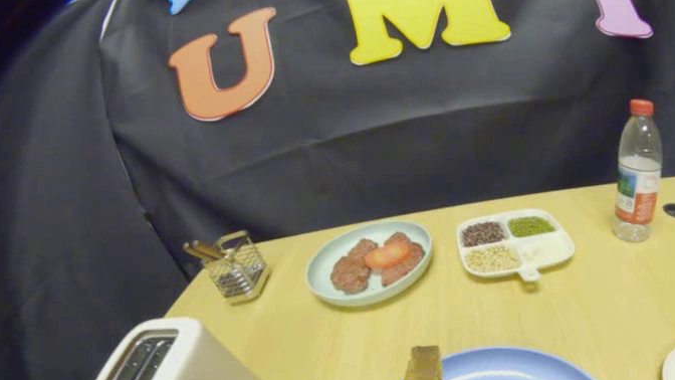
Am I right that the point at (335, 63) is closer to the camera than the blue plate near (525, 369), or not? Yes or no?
No
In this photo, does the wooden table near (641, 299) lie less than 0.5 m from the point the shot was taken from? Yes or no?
Yes
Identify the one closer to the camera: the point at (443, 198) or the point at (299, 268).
point at (299, 268)
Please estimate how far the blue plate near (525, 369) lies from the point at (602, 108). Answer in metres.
0.690
